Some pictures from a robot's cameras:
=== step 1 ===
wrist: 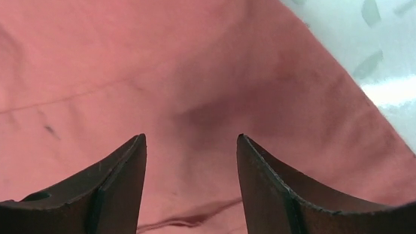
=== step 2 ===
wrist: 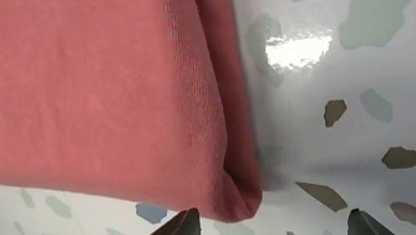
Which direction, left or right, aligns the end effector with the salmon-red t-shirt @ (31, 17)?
Left.
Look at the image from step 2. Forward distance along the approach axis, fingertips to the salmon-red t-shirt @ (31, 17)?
0.059 metres.
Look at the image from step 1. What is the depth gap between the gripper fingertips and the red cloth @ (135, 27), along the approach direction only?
0.052 metres.
